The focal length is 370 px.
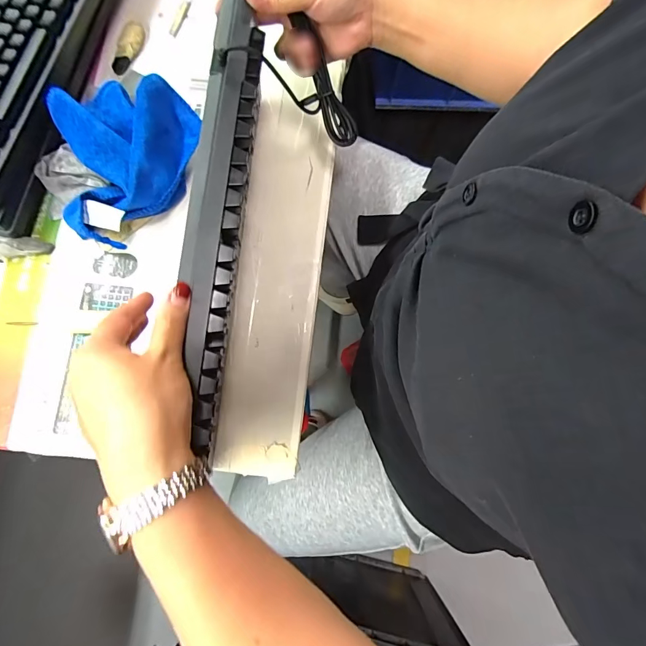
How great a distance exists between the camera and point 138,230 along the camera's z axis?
42.8cm

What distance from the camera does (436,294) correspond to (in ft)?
0.792

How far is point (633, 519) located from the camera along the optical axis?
0.396ft

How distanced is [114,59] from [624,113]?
54.2cm

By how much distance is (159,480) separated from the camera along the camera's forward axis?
0.632ft

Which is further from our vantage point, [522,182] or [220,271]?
[220,271]

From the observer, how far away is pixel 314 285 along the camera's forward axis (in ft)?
1.406

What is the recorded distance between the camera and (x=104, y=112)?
405mm

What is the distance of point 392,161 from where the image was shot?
19.47 inches

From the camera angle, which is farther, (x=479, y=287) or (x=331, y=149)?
(x=331, y=149)

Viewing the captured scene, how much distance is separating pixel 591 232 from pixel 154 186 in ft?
1.305

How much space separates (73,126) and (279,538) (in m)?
0.559

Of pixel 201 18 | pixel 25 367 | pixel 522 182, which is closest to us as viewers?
pixel 522 182

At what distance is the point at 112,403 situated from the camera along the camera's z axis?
209mm

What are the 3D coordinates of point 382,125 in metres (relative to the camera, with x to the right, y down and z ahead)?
(0.134, -0.446, 0.843)

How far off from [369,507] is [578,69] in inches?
18.47

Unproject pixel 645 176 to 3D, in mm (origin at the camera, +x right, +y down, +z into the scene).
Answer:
(114, -52, 133)

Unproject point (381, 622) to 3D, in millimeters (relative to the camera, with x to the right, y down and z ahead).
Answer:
(128, 661, 824)

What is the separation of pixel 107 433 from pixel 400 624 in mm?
913

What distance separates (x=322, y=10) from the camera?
0.339 meters

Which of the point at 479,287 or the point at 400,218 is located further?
the point at 400,218

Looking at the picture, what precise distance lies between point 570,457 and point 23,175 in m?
0.528

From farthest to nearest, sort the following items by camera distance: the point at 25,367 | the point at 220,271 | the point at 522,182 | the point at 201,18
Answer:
the point at 201,18, the point at 25,367, the point at 220,271, the point at 522,182
